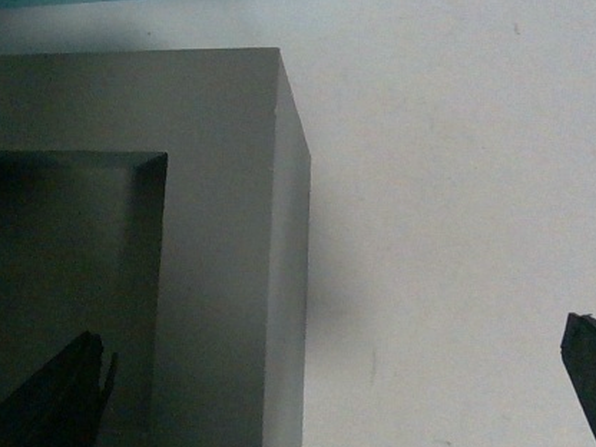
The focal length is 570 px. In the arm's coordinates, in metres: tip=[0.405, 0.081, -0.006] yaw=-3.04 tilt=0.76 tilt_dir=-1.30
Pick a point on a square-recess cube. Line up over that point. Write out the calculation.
Square-recess cube: at (30, 199)
Going straight down, the gripper lands at: (327, 338)
Offset right in the image ≈ -0.061 m
Offset up in the image ≈ 0.027 m
Image right, in the arm's axes = (cos(yaw), sin(yaw)) = (cos(-3.04), sin(-3.04)) = (-0.995, -0.101)
Image up, in the arm's axes = (-sin(yaw), cos(yaw)) = (0.101, -0.995)
Move = offset right × image right + offset up × image up = -0.061 × (-0.995, -0.101) + 0.027 × (0.101, -0.995) = (0.063, -0.021) m
New position = tip + move = (0.405, 0.081) + (0.063, -0.021) = (0.468, 0.060) m
Length of the move = √(0.063² + (-0.021)²) = 0.066 m
Lined up already (within 0.02 m)? 0.066 ≥ 0.02, so no
